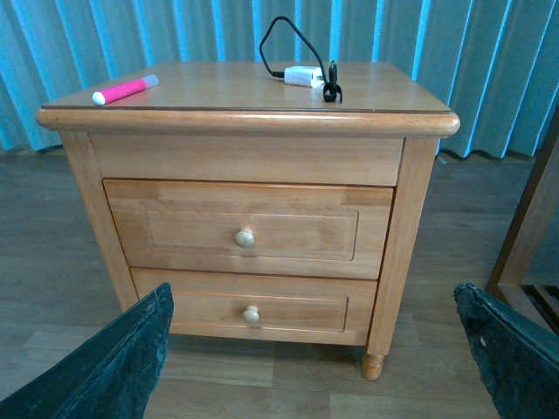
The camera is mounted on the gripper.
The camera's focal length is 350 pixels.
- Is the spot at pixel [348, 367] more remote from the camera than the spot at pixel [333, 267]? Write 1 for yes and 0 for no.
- 1
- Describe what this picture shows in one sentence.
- A light wooden cabinet with two round-knobbed drawers stands on a grey-brown floor before a blue curtain, with a pink and white stick-like item and a white object near a black cord on top.
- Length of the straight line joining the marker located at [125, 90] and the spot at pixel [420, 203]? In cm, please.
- 40.0 centimetres
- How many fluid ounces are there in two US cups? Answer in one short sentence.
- Two US cups hold 16 fluid ounces.
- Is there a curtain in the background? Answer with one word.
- Yes
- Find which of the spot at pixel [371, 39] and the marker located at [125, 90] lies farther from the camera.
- the spot at pixel [371, 39]
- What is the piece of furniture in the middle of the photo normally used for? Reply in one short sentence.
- It is normally used for storing things in its drawers and setting items on top.
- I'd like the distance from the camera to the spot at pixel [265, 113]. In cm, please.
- 38.2 centimetres
